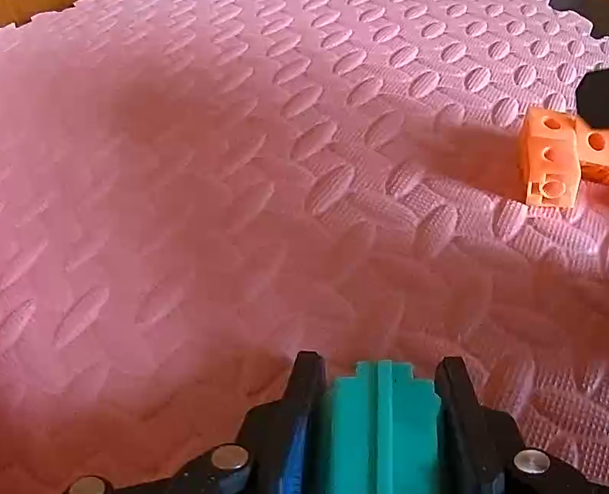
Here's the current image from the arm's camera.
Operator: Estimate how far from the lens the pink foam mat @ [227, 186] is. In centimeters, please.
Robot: Seen from the camera, the pink foam mat @ [227, 186] lies at a depth of 18.3 cm.
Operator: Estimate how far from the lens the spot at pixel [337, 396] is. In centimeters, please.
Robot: Seen from the camera, the spot at pixel [337, 396] lies at a depth of 9.5 cm.
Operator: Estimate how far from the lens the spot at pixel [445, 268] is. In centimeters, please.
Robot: Seen from the camera, the spot at pixel [445, 268] lies at a depth of 15.1 cm.
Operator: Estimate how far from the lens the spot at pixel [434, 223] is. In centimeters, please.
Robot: Seen from the camera, the spot at pixel [434, 223] lies at a depth of 16.5 cm.
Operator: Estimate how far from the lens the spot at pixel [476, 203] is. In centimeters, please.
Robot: Seen from the camera, the spot at pixel [476, 203] lies at a depth of 17.0 cm.
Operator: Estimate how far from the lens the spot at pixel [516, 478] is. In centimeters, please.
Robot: Seen from the camera, the spot at pixel [516, 478] lies at a depth of 6.8 cm.
